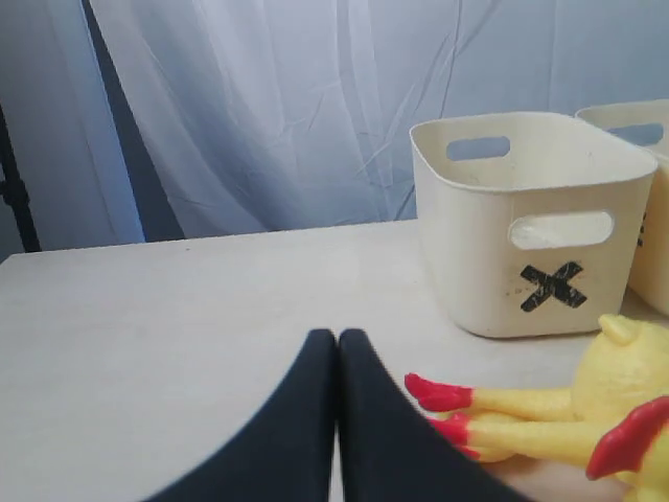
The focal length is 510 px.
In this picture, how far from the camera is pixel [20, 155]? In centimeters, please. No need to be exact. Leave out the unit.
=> 103
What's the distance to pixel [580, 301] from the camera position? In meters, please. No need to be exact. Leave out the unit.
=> 0.43
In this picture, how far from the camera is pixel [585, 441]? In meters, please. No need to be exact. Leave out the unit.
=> 0.26
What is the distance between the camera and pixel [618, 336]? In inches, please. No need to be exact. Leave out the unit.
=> 11
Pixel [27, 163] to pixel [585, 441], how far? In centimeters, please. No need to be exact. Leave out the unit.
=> 110
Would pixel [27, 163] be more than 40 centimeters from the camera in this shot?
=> Yes
